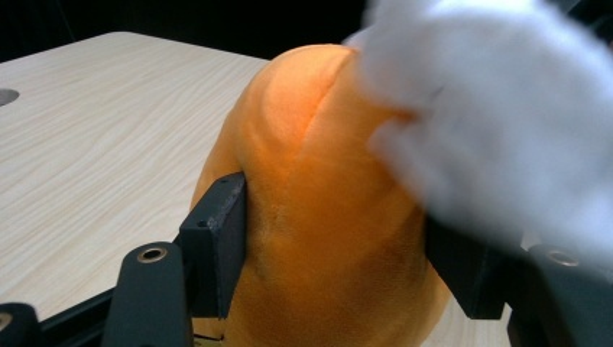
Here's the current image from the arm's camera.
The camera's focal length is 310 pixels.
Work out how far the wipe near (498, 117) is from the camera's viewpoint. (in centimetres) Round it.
6 cm.
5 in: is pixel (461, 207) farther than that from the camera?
No.
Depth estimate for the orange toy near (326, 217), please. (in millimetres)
82 mm.
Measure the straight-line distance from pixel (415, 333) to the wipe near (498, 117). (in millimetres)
65 mm.
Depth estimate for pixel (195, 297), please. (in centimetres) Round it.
7 cm.
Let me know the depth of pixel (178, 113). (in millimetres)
321 mm.
